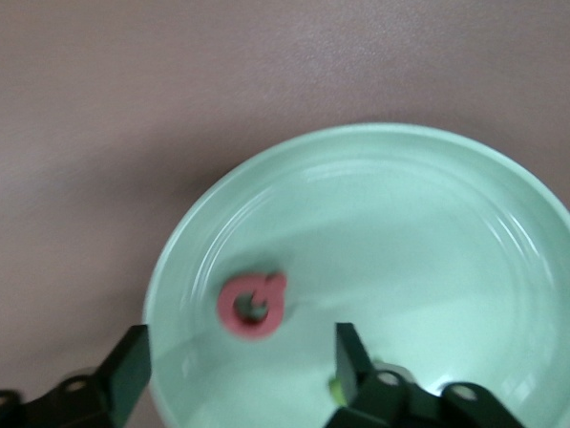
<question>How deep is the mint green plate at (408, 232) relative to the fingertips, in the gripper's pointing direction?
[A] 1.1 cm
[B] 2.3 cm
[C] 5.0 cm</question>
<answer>A</answer>
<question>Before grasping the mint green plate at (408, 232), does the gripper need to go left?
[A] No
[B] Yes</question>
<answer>A</answer>
